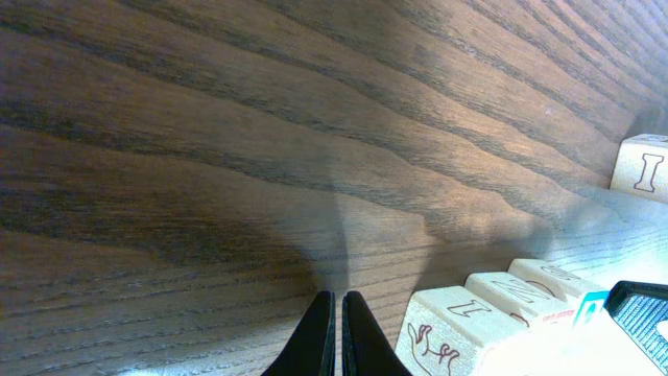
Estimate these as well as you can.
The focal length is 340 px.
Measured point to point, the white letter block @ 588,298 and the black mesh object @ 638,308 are 30 mm apart.
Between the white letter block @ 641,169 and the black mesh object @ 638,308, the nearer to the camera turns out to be the black mesh object.
